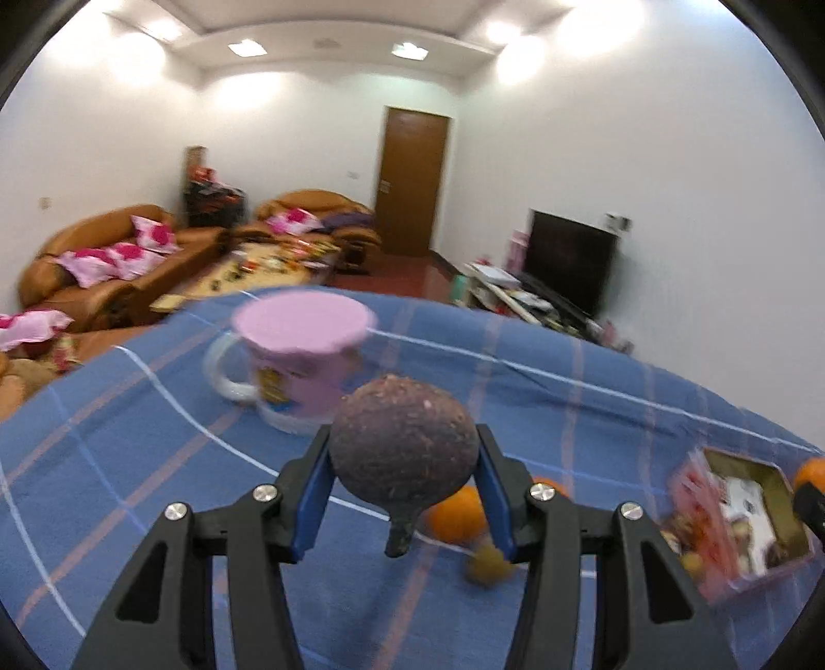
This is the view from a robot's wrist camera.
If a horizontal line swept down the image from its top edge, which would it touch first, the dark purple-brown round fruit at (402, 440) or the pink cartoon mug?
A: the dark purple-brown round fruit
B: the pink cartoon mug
B
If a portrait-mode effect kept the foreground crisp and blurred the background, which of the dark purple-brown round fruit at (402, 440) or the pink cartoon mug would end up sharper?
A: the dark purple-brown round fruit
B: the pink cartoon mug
A
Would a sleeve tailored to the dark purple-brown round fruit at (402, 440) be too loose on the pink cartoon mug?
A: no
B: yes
A
